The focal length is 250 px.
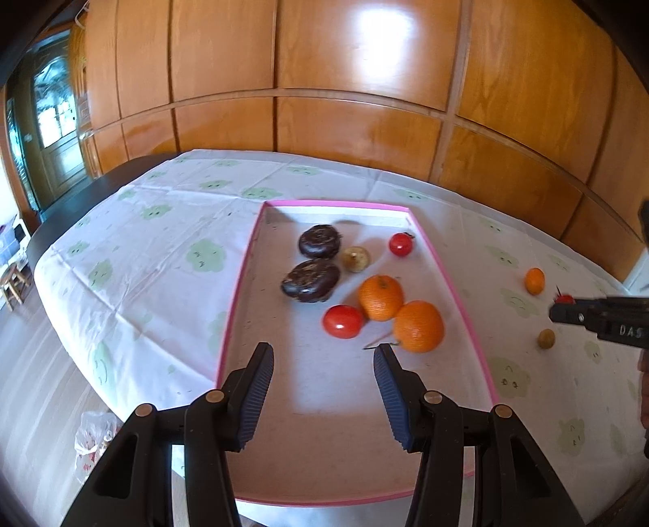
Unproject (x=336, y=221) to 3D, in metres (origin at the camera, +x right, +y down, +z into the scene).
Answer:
(0.017, -0.079, 0.313)

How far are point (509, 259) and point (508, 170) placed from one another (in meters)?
0.24

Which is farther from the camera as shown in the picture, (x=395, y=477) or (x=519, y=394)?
(x=519, y=394)

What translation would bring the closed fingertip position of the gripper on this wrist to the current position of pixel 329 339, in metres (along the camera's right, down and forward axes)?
(0.006, 0.011, 0.066)

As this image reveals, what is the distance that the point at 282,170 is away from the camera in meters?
0.44

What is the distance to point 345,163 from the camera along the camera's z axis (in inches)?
19.29

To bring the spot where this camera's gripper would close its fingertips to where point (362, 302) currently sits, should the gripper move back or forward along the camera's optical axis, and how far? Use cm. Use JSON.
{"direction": "forward", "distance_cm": 6.8}

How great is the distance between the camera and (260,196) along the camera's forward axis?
36.2 cm

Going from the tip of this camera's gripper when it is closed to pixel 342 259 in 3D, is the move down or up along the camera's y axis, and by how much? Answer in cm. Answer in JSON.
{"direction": "up", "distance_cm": 5.7}

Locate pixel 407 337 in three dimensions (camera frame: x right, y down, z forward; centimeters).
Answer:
(6.1, 4.0, 17.2)

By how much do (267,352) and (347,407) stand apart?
87mm

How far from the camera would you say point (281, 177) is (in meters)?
0.41

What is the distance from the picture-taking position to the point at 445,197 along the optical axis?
1.399 ft

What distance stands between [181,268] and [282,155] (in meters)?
0.38

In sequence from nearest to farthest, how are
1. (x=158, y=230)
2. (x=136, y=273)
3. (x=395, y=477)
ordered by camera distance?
(x=395, y=477)
(x=136, y=273)
(x=158, y=230)

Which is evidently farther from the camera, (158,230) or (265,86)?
(265,86)

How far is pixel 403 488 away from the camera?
11.6cm

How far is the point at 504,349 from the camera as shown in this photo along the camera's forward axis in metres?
0.20

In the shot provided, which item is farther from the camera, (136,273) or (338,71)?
(338,71)

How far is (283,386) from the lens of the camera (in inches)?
6.56

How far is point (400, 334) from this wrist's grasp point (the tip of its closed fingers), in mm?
74

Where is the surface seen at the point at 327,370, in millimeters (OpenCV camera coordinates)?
(3, 65, 178)

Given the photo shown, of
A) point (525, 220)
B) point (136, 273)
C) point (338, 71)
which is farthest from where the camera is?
point (525, 220)

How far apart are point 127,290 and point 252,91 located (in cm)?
53.4

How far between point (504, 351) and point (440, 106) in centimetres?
45.1

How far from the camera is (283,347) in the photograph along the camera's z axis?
0.621ft

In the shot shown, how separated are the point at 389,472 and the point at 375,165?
1.795 feet
